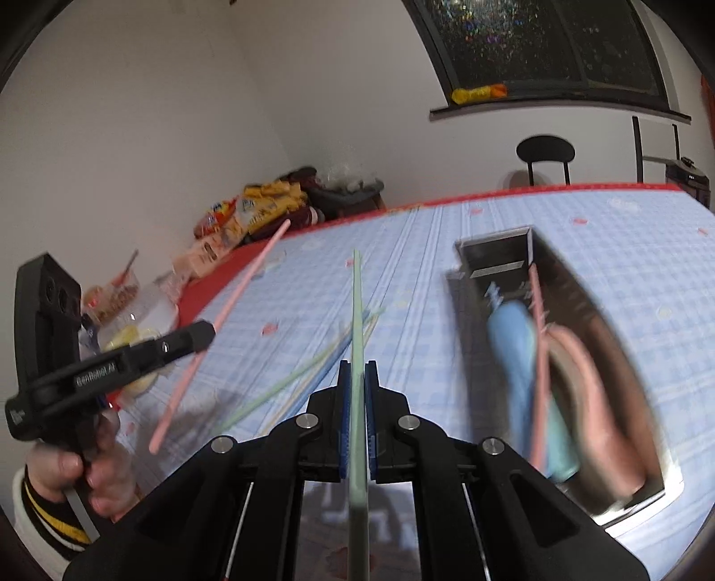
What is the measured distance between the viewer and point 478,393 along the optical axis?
0.174 meters

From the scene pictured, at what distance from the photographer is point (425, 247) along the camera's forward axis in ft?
1.238

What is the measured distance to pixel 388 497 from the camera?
13.6cm

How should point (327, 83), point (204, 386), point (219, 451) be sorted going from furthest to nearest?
point (327, 83) → point (204, 386) → point (219, 451)

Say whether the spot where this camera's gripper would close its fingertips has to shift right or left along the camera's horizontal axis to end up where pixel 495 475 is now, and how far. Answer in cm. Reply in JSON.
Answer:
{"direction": "right", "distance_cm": 3.6}

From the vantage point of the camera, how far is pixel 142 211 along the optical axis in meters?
0.632

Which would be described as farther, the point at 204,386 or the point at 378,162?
the point at 378,162

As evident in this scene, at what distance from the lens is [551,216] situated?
12.79 inches

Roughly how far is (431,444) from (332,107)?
1369mm

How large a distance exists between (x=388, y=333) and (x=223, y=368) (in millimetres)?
210

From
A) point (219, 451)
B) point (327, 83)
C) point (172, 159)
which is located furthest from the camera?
point (327, 83)

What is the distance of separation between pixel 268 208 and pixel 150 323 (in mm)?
652

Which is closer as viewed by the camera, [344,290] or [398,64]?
[344,290]

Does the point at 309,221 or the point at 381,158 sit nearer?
the point at 309,221

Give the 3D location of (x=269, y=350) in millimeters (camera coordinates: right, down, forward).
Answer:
(-102, 62, 309)

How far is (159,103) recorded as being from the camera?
0.614 meters

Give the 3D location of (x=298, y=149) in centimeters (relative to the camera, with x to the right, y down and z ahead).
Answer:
(-29.4, -75.2, 124.2)

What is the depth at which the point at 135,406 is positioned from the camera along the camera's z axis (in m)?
0.302

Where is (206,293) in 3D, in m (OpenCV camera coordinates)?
(-0.349, -0.008, 0.576)

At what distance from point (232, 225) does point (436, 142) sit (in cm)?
91.0

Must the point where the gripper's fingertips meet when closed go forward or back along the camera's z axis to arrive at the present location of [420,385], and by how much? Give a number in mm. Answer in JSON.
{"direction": "forward", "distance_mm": 71}

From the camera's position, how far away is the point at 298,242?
61.3 cm

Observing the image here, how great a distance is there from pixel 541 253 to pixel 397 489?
0.808 feet

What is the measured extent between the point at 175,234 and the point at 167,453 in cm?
75.6

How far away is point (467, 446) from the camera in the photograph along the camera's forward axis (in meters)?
0.071

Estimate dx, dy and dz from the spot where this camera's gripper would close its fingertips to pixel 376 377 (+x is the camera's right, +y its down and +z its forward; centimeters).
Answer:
(0.7, -0.4, -2.1)

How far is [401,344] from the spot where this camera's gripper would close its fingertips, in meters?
0.122
